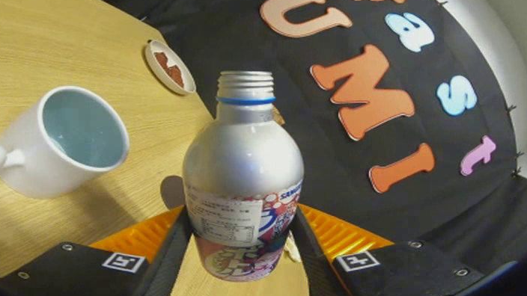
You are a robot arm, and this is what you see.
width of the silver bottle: 0.062 meters
